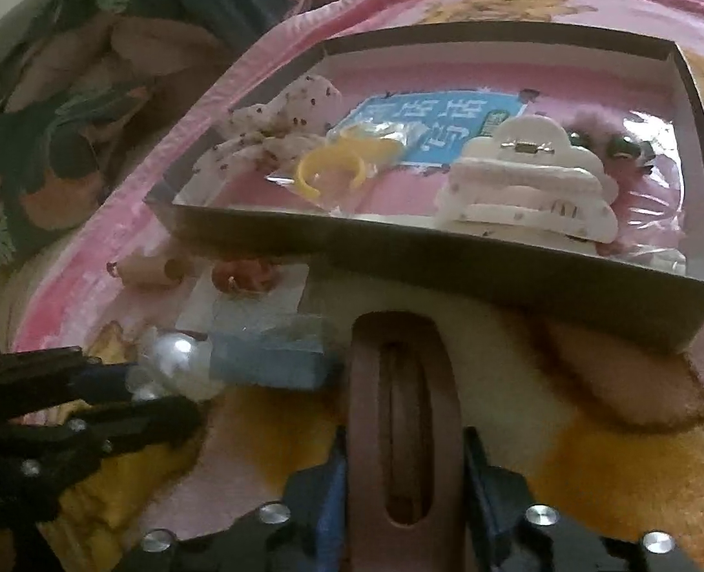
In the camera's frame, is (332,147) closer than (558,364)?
No

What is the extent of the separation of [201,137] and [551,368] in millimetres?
272

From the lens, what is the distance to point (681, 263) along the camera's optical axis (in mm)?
115

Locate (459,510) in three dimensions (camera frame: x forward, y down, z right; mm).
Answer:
(88, 58, 27)

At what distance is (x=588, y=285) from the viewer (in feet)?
0.338

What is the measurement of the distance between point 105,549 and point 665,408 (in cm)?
24.8

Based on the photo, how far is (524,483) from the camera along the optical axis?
83 millimetres

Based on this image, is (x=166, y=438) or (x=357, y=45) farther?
(x=357, y=45)

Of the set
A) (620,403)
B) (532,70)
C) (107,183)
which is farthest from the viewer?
(107,183)

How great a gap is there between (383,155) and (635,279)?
0.492 feet

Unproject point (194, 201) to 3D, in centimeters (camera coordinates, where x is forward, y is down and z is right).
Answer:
(26.6, -6.2, -11.3)

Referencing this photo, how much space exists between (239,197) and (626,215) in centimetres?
22.2

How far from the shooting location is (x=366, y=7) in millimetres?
473

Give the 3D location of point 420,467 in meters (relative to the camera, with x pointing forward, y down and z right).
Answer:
(0.100, 0.050, 0.018)

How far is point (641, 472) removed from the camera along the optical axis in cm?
8.6

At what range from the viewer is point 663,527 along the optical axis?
72 millimetres

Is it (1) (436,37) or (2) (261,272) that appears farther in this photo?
(1) (436,37)

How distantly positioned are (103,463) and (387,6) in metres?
0.605

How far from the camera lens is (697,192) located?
11.1 centimetres

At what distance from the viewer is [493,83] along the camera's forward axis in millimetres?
239

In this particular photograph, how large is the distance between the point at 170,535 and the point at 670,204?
213mm

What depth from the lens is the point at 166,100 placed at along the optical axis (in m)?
0.532

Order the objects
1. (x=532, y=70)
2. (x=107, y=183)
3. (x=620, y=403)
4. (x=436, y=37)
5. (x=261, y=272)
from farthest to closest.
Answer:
(x=107, y=183) → (x=436, y=37) → (x=532, y=70) → (x=261, y=272) → (x=620, y=403)
